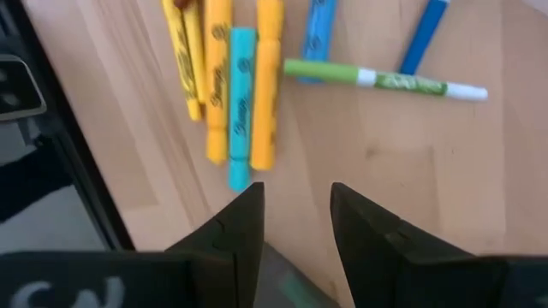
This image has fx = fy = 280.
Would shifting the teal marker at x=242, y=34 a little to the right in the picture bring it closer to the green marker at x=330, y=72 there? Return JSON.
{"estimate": "yes"}
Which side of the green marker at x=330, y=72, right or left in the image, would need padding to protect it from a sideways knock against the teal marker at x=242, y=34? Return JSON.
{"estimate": "left"}
